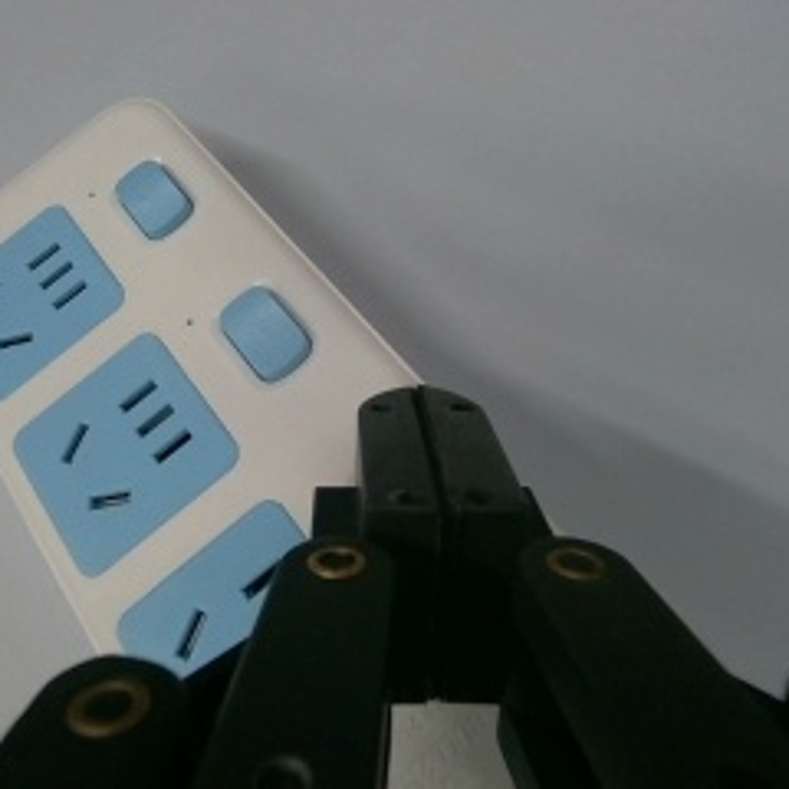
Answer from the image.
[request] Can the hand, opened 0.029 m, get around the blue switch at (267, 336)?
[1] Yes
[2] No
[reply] [1]
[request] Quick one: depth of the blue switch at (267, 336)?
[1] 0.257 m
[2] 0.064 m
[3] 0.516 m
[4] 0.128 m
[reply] [4]
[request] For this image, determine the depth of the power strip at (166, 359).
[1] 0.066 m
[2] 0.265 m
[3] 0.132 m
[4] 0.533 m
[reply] [3]
